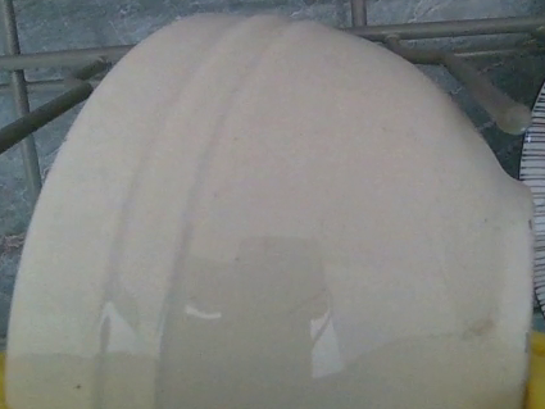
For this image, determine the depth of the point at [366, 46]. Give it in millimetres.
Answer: Approx. 78 millimetres
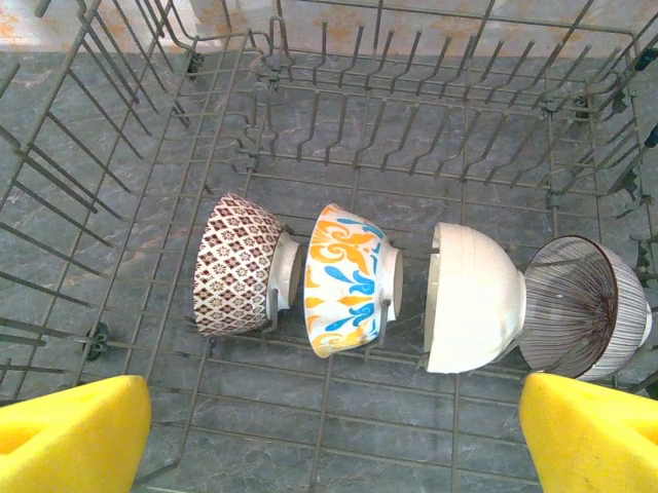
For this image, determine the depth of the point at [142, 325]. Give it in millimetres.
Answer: Approx. 389 millimetres
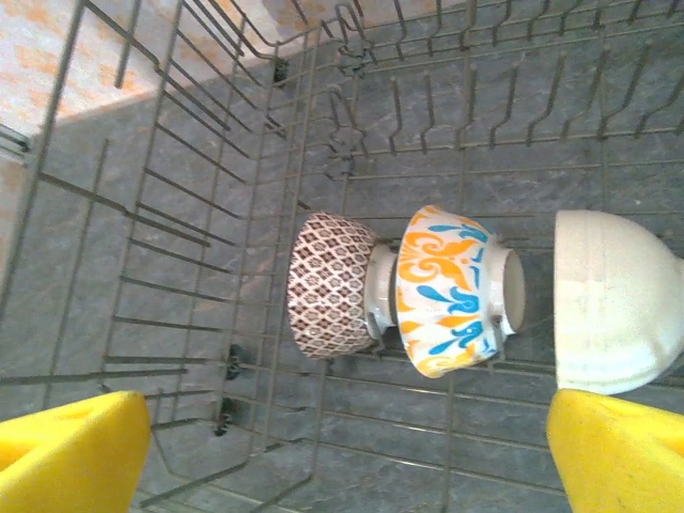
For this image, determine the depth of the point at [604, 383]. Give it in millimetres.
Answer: Approx. 216 millimetres
